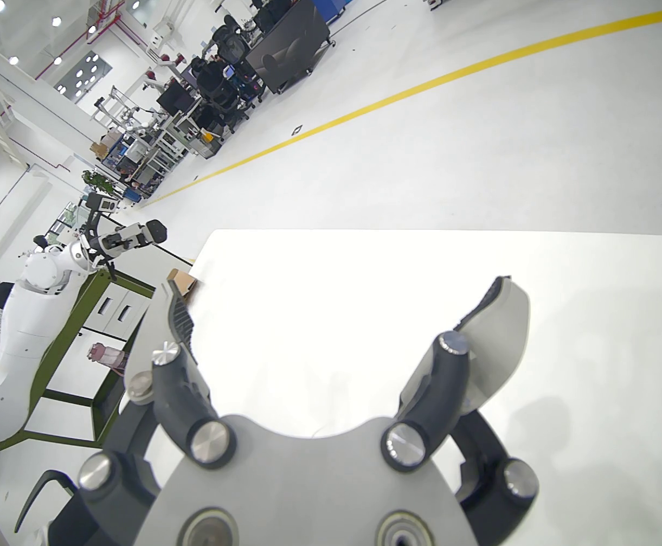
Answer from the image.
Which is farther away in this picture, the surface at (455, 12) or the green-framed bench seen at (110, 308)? The surface at (455, 12).
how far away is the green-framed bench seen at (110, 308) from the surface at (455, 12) 3.24 m.
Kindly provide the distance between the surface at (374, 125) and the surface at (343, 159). 0.32 m.
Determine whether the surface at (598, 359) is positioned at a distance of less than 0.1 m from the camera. No.
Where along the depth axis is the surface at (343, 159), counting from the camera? 1.77 m.
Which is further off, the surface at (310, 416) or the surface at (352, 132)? The surface at (352, 132).
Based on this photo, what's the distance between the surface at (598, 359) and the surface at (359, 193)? 1.40 m.
